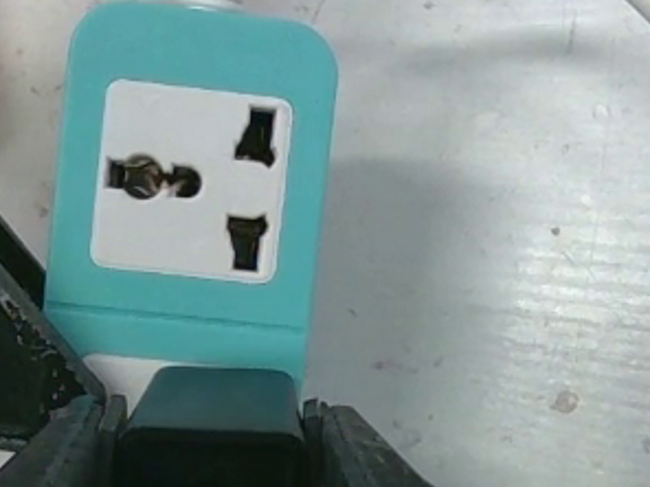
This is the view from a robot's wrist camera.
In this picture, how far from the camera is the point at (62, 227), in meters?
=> 0.167 meters
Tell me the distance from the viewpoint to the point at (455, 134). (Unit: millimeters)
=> 241 millimeters
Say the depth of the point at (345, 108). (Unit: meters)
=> 0.254 meters
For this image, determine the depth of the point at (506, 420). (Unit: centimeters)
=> 22.1 centimeters
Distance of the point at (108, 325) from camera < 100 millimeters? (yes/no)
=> No
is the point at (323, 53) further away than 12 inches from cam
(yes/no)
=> No
